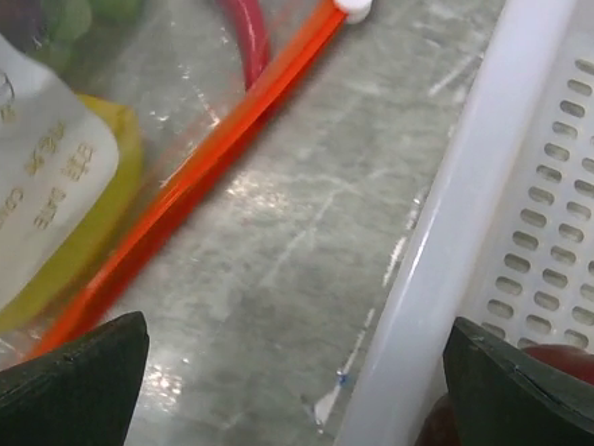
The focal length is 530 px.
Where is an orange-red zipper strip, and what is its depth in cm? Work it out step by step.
Position in the image: (187, 186)
Edge pixels: (176, 173), (203, 195)
Apparent size = √((203 − 176)² + (195 − 173)²) = 35 px
True size ≈ 1.4 cm
Depth = focal length × true size / apparent size = 530 × 1.4 / 35 = 21.2 cm
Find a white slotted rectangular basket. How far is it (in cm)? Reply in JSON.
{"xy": [589, 152], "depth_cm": 21.0}
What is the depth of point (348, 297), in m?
0.209
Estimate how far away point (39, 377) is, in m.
0.097
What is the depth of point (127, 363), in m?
0.136
